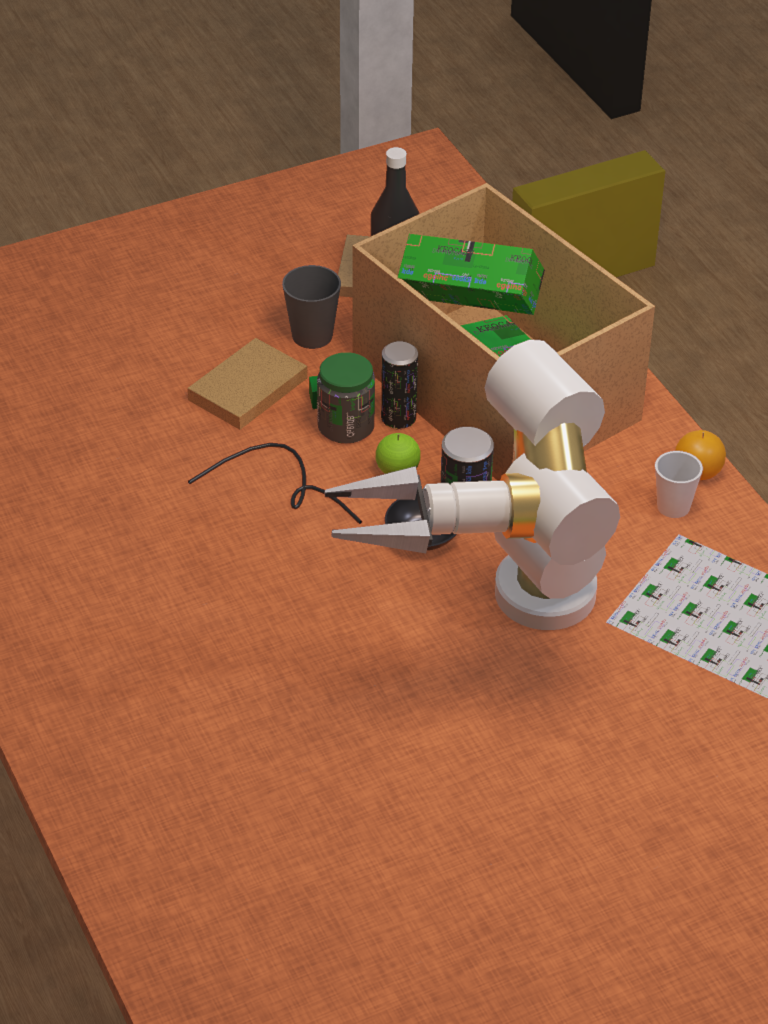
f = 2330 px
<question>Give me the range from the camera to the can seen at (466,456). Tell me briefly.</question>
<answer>Around 3.30 m.</answer>
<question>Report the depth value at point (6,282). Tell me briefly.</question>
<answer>3.75 m, roughly.</answer>
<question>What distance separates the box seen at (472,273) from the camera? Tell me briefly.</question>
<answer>Estimated at 3.38 m.</answer>
